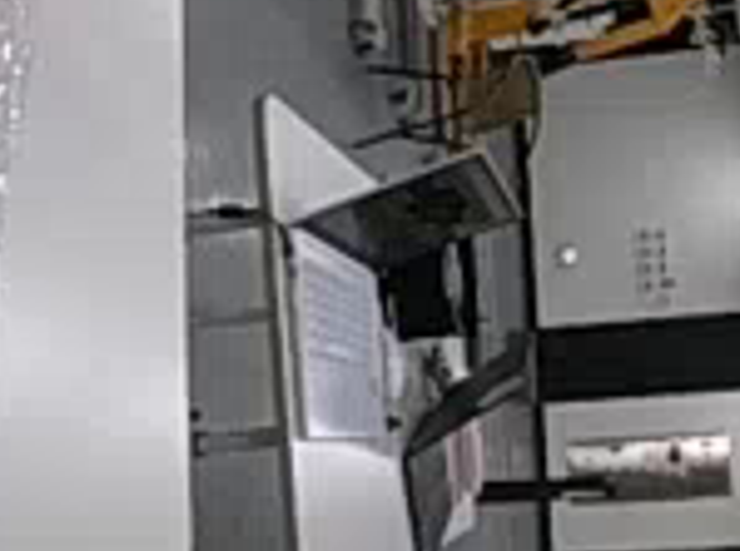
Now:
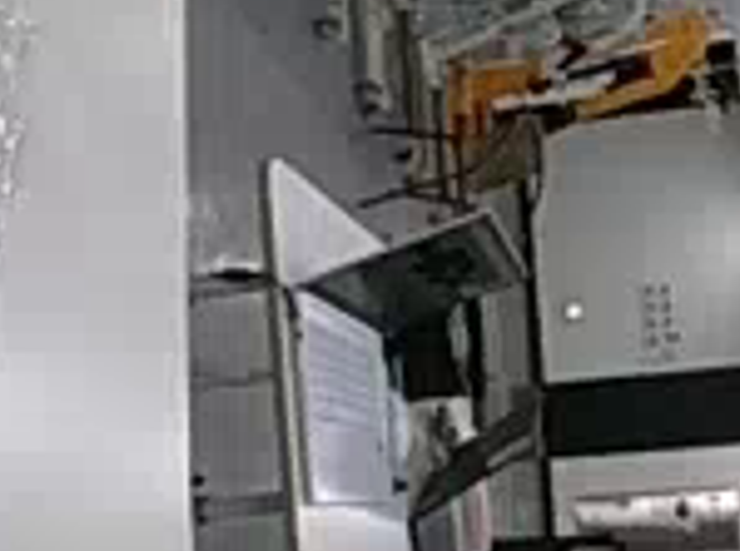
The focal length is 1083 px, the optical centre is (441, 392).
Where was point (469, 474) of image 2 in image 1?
[461, 412]
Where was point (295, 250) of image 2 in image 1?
[289, 188]
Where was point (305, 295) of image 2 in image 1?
[299, 232]
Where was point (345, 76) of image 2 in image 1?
[340, 15]
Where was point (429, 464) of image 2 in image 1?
[422, 403]
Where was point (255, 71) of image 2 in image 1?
[250, 8]
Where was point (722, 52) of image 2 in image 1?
out of view
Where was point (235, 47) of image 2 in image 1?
out of view
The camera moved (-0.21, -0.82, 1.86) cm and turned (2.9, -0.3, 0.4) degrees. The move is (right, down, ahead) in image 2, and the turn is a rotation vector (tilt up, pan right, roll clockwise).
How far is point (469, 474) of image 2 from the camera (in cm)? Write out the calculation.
In image 1: (461, 412)
Lens distortion: small
Corrected for the turn = (461, 412) rotated by (-2.9, 0.3, -0.4) degrees = (467, 467)
Shift in y = 467 - 474 = -7 px, too small to triangulate
Depth by eye ~ 168.0 cm
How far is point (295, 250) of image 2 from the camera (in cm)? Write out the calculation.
In image 1: (289, 188)
Lens distortion: small
Corrected for the turn = (289, 188) rotated by (-2.9, 0.3, -0.4) degrees = (295, 245)
Shift in y = 245 - 250 = -5 px, too small to triangulate
Depth by eye ~ 122.7 cm
